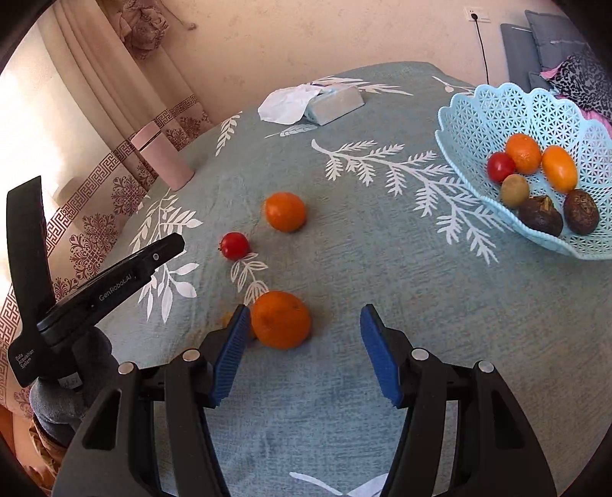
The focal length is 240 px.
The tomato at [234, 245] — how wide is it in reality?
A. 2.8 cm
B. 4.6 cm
A. 2.8 cm
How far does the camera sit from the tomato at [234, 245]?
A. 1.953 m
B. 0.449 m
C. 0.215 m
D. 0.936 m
C. 0.215 m
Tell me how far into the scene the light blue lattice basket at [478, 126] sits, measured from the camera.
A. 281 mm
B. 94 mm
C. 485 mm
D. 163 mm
D. 163 mm
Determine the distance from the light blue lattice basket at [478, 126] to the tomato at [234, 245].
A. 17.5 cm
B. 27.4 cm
B. 27.4 cm
